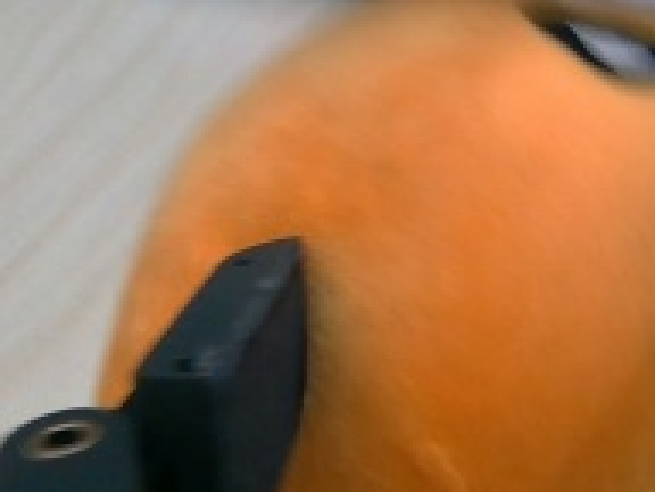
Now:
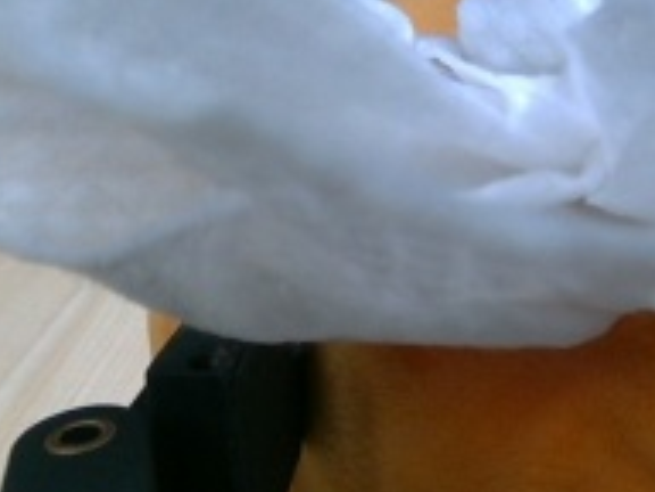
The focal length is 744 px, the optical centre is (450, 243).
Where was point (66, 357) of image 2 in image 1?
hidden
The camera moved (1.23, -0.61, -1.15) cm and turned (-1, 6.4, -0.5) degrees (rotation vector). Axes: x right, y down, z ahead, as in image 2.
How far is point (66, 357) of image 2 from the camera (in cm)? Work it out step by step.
In image 1: hidden, so can't triangulate
Estimated depth ≈ 19.8 cm
